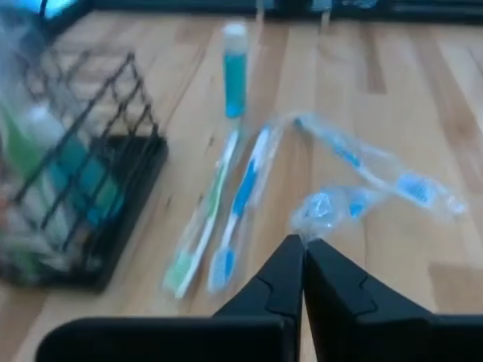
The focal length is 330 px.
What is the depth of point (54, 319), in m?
0.21
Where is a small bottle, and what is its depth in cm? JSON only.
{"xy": [234, 30], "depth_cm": 29.9}
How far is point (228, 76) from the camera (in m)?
0.33
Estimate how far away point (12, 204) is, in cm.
15.4
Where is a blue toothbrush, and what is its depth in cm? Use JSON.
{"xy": [223, 260], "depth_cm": 24.1}
